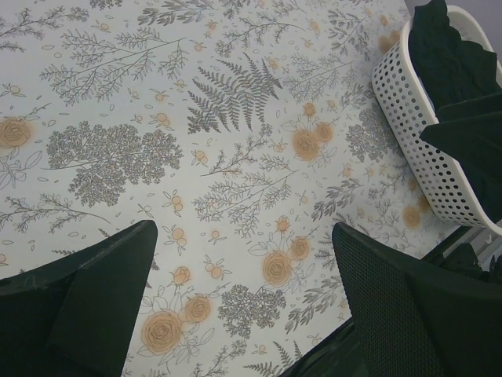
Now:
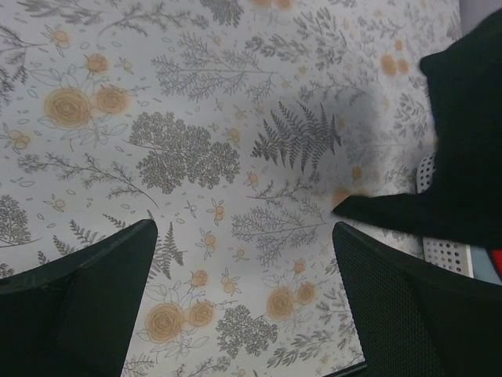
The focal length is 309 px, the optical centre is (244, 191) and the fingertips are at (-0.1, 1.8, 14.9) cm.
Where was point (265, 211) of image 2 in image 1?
[226, 183]
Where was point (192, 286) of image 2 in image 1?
[176, 286]
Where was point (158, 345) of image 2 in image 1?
[164, 355]
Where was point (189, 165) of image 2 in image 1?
[125, 167]
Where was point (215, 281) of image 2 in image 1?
[199, 272]
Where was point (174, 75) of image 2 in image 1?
[72, 82]
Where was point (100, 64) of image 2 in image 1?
out of view
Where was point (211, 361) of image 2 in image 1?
[226, 350]
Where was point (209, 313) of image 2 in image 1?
[206, 305]
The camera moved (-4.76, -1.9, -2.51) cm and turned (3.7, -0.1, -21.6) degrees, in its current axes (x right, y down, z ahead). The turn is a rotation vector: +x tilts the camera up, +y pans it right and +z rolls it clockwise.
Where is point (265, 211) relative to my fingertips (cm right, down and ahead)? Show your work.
Match in image 1: (226, 183)
Lens distortion: small
Corrected for the turn = (226, 183) rotated by (-3.7, 0.1, 21.6) degrees = (227, 197)
Parallax in x = 227 - 265 = -38 px
Pixels from centre = 227 - 244 = -17 px
Depth = (focal length * move right - pixels from centre * move ahead) / parallax = (309 * (-4.76) - (-17) * (-2.51)) / (-38) = (-1470.84 - 42.67) / (-38) = -1513.51 / (-38) = 39.8 cm
Right of the camera = (x - centre x) * depth / focal length = (265 - 244) * 39.8 / 309 = 2.7 cm
Down from the camera = (y - centre y) * depth / focal length = (211 - 191) * 39.8 / 309 = 2.6 cm
Offset = (right, down, depth) - fingertips = (2.7, 2.6, 39.8) - (-0.1, 1.8, 14.9) = (2.8, 0.8, 24.9) cm
If I closed now, would that point be between the fingertips? no
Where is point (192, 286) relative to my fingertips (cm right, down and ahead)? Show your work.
Match in image 1: (176, 286)
Lens distortion: small
Corrected for the turn = (176, 286) rotated by (-3.7, 0.1, 21.6) degrees = (141, 275)
Parallax in x = 141 - 192 = -51 px
Pixels from centre = 141 - 244 = -103 px
Depth = (focal length * move right - pixels from centre * move ahead) / parallax = (309 * (-4.76) - (-103) * (-2.51)) / (-51) = (-1470.84 - 258.53) / (-51) = -1729.37 / (-51) = 33.9 cm
Right of the camera = (x - centre x) * depth / focal length = (192 - 244) * 33.9 / 309 = -5.7 cm
Down from the camera = (y - centre y) * depth / focal length = (286 - 191) * 33.9 / 309 = 10.4 cm
Offset = (right, down, depth) - fingertips = (-5.7, 10.4, 33.9) - (-0.1, 1.8, 14.9) = (-5.6, 8.6, 19.0) cm
If I closed now, would that point be between the fingertips? no
